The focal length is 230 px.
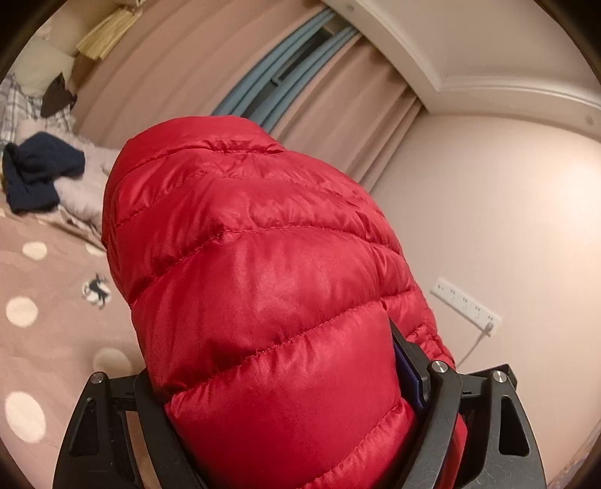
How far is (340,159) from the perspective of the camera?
5.036ft

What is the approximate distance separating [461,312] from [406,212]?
75.9 centimetres

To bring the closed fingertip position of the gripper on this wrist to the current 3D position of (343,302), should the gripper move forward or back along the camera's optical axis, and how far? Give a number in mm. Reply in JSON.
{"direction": "back", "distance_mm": 55}

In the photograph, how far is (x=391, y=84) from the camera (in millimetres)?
1401

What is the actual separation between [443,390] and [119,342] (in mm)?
438

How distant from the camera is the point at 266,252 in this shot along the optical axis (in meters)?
0.070

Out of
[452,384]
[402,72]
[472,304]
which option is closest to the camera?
[452,384]

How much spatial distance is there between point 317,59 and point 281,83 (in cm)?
32.7

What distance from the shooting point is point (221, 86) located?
1070 millimetres

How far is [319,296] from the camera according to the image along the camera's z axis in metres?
0.070

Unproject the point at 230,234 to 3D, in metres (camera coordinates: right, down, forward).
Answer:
(-0.021, -0.008, 0.070)

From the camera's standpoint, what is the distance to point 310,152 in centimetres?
143.5

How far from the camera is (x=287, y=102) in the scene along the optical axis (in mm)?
1231

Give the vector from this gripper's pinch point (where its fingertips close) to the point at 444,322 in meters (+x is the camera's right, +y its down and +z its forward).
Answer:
(0.693, 0.268, 0.793)

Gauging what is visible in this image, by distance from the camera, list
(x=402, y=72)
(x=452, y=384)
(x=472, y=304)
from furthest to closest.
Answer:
(x=402, y=72)
(x=472, y=304)
(x=452, y=384)

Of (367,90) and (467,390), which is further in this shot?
(367,90)

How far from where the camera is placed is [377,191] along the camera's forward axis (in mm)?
1689

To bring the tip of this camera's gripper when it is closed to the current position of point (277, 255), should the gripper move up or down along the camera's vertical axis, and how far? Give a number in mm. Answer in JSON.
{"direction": "up", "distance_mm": 36}

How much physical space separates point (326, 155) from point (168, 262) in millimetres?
1605

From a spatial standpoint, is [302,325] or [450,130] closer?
[302,325]

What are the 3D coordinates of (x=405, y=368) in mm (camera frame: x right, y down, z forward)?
(41, 43, 77)

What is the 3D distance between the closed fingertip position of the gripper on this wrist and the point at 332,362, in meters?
0.068

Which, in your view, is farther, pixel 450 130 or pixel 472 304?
pixel 450 130

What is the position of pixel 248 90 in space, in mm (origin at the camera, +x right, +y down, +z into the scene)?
(-311, -1035, 1132)

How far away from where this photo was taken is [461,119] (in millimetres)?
1218

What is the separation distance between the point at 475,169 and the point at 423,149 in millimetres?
513

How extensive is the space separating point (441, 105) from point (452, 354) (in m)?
1.833
